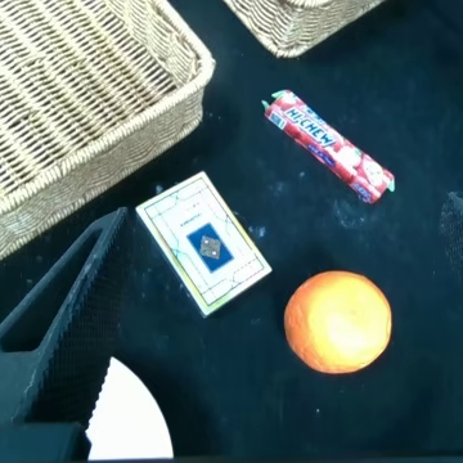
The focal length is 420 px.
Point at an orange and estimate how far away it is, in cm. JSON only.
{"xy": [337, 322], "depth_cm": 26.1}
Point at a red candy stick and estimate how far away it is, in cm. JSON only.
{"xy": [328, 145], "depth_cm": 35.5}
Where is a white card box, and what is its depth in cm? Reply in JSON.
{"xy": [203, 245], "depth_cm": 30.9}
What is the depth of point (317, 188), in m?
0.361
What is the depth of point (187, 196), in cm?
31.7
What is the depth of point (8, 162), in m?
0.305
